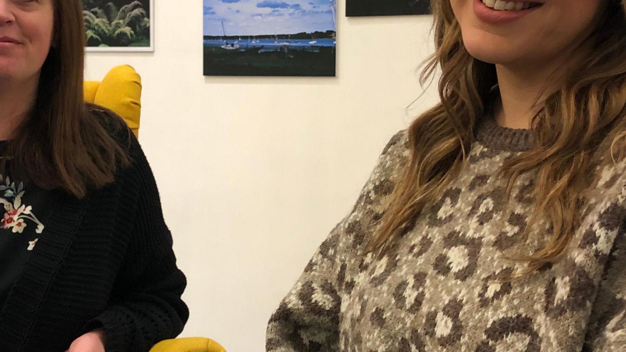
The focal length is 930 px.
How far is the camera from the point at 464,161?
1142mm

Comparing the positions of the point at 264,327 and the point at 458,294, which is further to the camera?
the point at 264,327

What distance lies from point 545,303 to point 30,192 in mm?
1059

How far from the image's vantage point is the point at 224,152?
2982 mm

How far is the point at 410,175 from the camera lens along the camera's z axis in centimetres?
118

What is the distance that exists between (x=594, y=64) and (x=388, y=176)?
33 centimetres

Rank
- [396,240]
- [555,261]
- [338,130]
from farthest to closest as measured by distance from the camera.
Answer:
1. [338,130]
2. [396,240]
3. [555,261]

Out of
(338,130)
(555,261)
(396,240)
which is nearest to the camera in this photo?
(555,261)

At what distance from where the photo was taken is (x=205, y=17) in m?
2.93

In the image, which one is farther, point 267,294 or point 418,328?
point 267,294

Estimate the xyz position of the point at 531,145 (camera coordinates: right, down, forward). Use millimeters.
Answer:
(244, -35, 1054)

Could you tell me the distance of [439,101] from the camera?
4.16 ft

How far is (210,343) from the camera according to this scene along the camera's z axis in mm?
1615

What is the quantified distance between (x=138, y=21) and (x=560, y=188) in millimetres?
2297

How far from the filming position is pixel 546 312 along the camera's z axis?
35.5 inches

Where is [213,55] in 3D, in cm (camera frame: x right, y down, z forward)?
(-32, -39, 294)

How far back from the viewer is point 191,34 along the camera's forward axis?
2.97 m

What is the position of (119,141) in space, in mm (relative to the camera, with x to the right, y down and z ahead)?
(-384, -67, 1817)

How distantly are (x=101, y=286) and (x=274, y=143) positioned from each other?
1.30 metres

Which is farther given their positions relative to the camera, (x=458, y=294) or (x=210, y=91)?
(x=210, y=91)

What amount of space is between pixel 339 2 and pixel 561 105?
71.5 inches

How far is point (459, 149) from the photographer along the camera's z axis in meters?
1.16

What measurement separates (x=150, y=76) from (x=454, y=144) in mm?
2046
